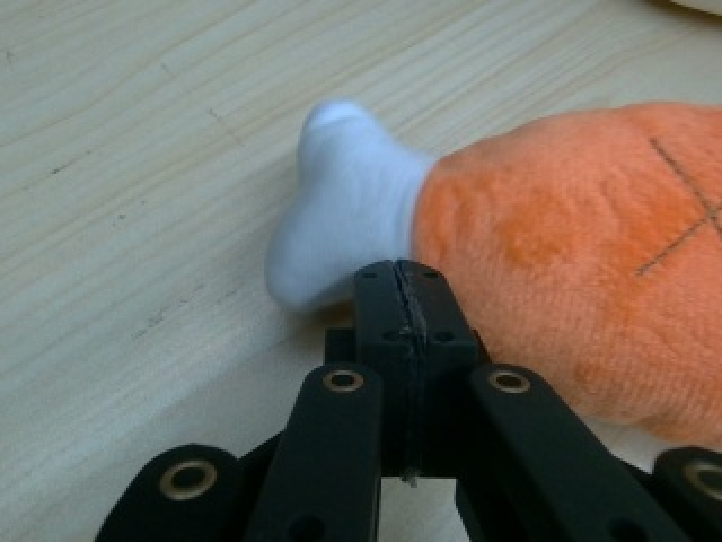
Operator: Find which of the point at (x=238, y=443) and the point at (x=502, y=105) lies farther from the camera.
A: the point at (x=502, y=105)
B: the point at (x=238, y=443)
Robot: A
Operator: I need to know which of the point at (x=531, y=421) and the plush toy at (x=639, y=260) is farther from the camera.
A: the point at (x=531, y=421)
B: the plush toy at (x=639, y=260)
Robot: B
Operator: which is nearer, the point at (x=565, y=91) or the point at (x=650, y=400)
A: the point at (x=565, y=91)
B: the point at (x=650, y=400)
Robot: B
Operator: So how far away from us is the point at (x=558, y=301) in this picture?
A: 6 centimeters
B: 10 centimeters
Robot: B
Operator: What distance is the point at (x=486, y=308) from the camera at?
A: 20 centimeters
B: 9 centimeters
Robot: B
